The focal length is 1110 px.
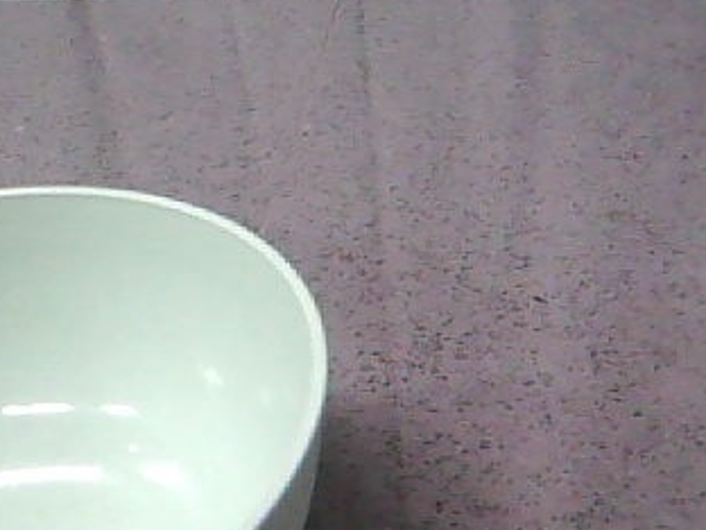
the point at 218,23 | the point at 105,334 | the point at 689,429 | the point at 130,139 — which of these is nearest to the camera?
the point at 105,334

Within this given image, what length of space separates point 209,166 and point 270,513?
0.36 meters

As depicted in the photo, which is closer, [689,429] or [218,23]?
[689,429]

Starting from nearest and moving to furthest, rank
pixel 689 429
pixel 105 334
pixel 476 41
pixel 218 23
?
pixel 105 334, pixel 689 429, pixel 476 41, pixel 218 23

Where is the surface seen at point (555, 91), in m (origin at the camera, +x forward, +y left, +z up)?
(0.607, -0.110, 0.094)

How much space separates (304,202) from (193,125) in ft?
0.37

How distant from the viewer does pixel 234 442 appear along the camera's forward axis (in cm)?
33.1

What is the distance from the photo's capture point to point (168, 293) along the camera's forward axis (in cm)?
34.0

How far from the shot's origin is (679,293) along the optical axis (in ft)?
1.46

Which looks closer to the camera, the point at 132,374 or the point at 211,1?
the point at 132,374

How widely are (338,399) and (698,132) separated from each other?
25.7cm

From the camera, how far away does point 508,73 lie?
2.070ft

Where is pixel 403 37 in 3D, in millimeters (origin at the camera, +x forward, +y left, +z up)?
(686, -31, 139)

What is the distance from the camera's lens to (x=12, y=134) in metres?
0.61

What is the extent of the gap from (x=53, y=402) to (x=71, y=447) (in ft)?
0.05

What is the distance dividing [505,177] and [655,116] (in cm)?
9.6

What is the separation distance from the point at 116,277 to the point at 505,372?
14.9 centimetres

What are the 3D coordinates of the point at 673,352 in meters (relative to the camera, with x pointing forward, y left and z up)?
(0.413, -0.118, -0.032)

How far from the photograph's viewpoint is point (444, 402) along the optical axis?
400mm

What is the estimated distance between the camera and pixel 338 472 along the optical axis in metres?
0.37

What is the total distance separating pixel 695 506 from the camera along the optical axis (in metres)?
0.35

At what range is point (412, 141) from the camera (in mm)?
572
